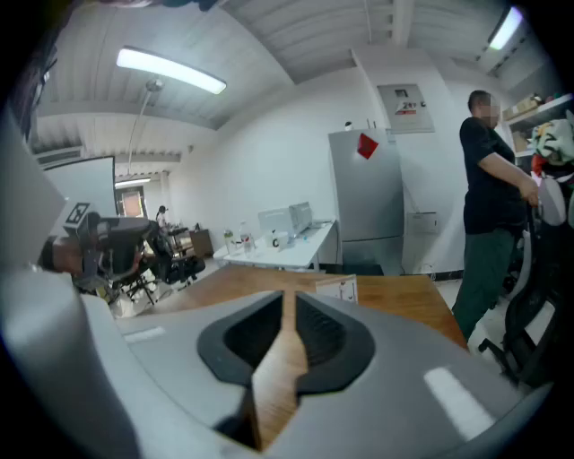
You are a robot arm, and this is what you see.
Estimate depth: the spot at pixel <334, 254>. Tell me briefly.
Maybe 1.48 m.
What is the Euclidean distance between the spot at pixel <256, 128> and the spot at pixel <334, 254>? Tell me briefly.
roughly 2.11 m
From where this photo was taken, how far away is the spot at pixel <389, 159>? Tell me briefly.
0.80 m or so.
